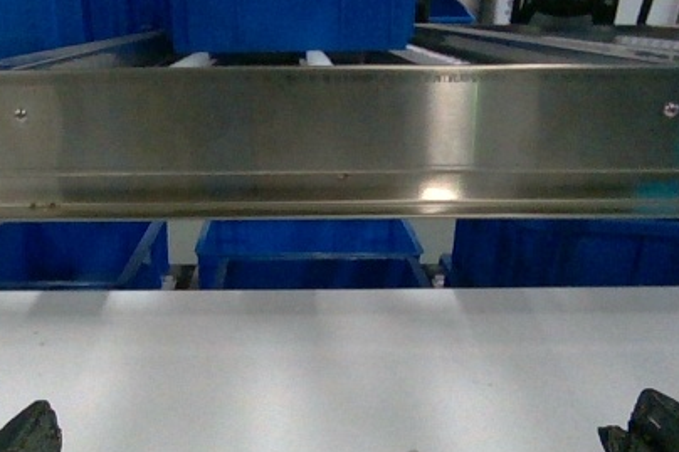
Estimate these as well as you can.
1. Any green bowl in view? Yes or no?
no
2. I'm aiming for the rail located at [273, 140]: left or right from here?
left
